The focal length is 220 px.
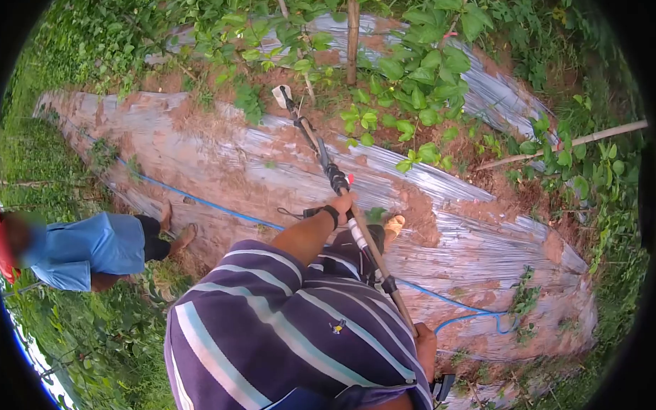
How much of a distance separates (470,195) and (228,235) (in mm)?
1569

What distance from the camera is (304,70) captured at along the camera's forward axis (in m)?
0.80

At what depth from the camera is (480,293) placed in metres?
1.12

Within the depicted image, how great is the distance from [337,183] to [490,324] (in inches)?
64.83

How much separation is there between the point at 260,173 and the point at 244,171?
4.85 inches

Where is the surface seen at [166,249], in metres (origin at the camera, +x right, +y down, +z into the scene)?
(-1.016, 0.295, 1.086)

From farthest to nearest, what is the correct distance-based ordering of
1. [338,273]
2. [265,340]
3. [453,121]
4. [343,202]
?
[453,121], [343,202], [338,273], [265,340]

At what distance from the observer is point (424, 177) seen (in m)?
1.16

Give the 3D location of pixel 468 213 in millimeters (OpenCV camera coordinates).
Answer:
(885, 60, 1179)

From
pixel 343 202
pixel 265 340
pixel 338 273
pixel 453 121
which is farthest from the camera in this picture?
pixel 453 121

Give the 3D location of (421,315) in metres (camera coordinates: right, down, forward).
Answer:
(0.616, 0.730, 1.213)

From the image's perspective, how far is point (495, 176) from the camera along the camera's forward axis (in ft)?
3.71

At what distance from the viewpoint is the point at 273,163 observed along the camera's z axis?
4.311ft

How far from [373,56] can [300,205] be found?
1027 millimetres

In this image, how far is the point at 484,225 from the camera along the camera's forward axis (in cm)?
115.0

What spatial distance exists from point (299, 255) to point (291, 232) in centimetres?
5.0

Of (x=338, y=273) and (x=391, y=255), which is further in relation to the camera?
(x=391, y=255)

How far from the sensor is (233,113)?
1297 mm

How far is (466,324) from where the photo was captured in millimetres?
1158

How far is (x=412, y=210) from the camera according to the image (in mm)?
1210

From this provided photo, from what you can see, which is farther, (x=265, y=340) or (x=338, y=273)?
(x=338, y=273)

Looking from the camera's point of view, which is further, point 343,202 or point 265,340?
point 343,202

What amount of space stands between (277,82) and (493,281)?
1997 mm
